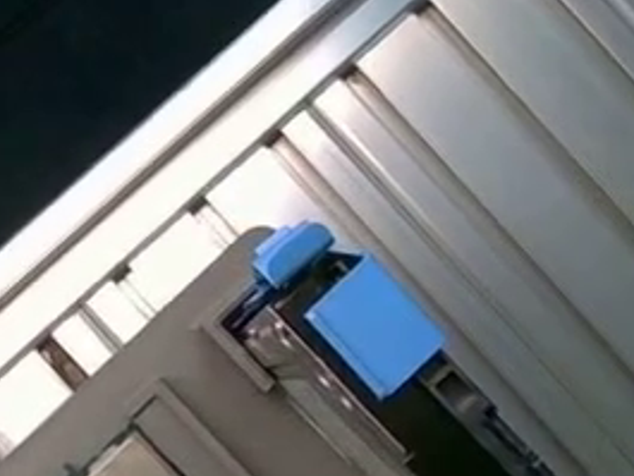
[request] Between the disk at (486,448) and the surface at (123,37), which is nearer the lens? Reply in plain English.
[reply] Looks like the disk at (486,448).
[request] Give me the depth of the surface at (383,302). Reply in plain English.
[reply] It's roughly 21.1 centimetres from the lens.
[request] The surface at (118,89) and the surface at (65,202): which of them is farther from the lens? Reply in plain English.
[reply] The farther one is the surface at (118,89).
